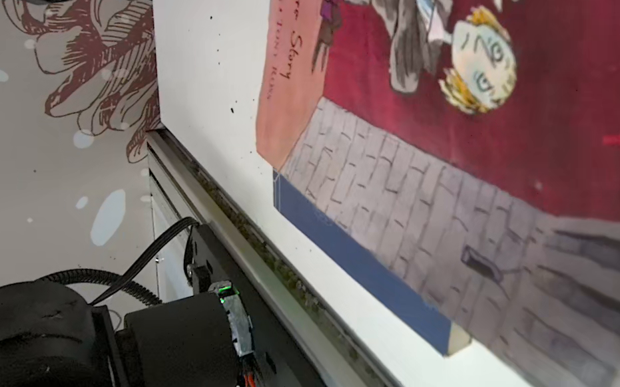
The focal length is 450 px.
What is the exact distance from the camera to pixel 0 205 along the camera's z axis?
53.8 cm

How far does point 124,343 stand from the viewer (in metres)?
0.28

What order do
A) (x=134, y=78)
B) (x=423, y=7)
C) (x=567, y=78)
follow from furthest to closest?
1. (x=134, y=78)
2. (x=423, y=7)
3. (x=567, y=78)

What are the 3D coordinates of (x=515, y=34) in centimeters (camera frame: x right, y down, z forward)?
(4.2, -3.0, 8.4)

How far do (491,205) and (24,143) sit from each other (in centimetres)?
53.7

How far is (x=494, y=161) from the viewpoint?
0.09 meters

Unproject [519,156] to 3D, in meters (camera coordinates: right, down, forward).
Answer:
(0.043, -0.007, 0.085)

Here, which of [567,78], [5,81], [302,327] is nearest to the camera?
[567,78]

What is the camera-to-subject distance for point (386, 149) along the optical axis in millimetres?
123

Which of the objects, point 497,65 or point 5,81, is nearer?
point 497,65

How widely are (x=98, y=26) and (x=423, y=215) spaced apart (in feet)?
1.62

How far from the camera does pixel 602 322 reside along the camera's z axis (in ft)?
0.23

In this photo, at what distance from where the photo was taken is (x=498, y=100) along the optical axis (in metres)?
0.09

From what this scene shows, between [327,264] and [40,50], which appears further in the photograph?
[40,50]

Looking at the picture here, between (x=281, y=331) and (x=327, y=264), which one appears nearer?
(x=327, y=264)

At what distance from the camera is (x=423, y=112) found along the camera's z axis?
0.360 feet

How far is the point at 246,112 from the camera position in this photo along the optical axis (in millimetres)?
279

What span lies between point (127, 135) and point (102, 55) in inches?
3.26

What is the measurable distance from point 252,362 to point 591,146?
9.95 inches

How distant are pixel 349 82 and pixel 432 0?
40 millimetres

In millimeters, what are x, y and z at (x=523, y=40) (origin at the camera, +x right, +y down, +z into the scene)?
(43, -29, 82)

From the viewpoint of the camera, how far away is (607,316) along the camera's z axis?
2.73 inches
